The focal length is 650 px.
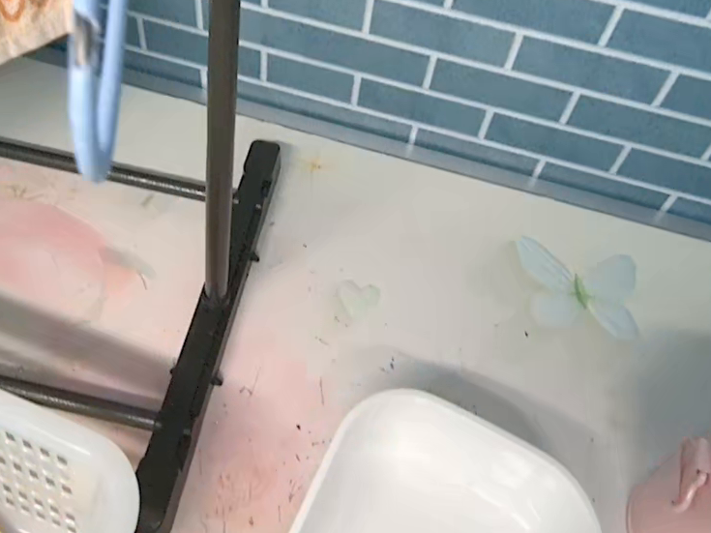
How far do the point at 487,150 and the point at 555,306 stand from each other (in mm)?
158

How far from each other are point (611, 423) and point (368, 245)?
0.738 feet

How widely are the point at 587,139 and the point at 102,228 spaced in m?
0.432

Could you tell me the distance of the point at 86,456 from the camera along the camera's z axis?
331mm

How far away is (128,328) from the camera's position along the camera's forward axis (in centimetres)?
48.4

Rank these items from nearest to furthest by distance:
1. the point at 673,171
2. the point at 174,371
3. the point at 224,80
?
the point at 224,80, the point at 174,371, the point at 673,171

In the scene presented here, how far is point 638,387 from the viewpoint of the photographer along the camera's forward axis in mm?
531

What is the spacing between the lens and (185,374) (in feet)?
1.476

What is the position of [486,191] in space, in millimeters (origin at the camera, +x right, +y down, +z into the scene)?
(120, -67, 614)

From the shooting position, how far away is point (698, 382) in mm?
541

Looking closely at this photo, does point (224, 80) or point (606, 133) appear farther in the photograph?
point (606, 133)

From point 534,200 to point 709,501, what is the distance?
11.70 inches

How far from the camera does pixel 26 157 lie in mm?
545

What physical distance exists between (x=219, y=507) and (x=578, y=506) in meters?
0.221

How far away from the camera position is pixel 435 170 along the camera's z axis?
619 mm

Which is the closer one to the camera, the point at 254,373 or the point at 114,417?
the point at 114,417

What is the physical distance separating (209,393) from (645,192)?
1.435 feet

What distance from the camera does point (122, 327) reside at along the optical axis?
19.01 inches

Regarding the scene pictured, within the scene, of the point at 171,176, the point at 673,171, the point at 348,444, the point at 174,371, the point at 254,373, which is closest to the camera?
the point at 348,444

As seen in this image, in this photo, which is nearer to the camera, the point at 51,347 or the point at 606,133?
the point at 51,347

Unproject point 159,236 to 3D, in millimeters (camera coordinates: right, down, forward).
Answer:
(-164, -24, 530)

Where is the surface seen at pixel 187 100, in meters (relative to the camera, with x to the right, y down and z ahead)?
(-0.170, -0.156, 0.635)

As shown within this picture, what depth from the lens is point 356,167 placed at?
0.605 m
